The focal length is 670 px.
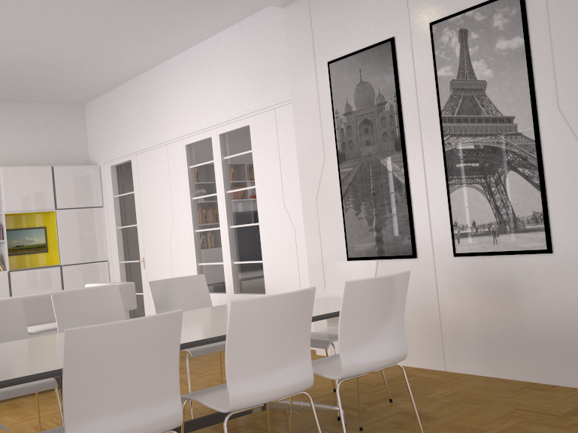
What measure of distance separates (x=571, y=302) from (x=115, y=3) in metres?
4.74

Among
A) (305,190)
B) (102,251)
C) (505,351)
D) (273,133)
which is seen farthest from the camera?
(102,251)

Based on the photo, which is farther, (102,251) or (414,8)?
(102,251)

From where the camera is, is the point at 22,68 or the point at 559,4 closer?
the point at 559,4

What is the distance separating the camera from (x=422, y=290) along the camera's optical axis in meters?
5.29

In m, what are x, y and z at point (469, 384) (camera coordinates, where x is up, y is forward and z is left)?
(-1.18, 4.70, -1.26)

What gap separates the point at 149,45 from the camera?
304 inches

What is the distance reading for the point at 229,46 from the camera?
24.2ft

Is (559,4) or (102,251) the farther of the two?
(102,251)

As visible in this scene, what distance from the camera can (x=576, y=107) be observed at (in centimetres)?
424

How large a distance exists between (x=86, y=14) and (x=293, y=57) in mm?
2104

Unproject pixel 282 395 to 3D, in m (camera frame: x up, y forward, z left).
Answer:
(-0.79, 2.95, 0.03)

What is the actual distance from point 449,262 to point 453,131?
0.99m

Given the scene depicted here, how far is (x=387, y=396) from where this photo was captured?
458cm

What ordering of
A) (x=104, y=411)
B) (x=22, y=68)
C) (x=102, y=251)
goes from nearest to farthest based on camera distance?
(x=104, y=411) < (x=22, y=68) < (x=102, y=251)

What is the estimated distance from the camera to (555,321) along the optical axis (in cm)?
444

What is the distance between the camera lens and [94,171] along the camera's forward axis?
10.1 m

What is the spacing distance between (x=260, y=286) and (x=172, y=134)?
2.46 metres

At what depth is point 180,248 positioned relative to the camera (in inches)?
334

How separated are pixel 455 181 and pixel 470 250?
1.71 feet

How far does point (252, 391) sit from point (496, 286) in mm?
2530

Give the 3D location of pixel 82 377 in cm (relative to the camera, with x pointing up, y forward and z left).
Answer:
(-58, 238, 74)

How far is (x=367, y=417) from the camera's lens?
4127mm
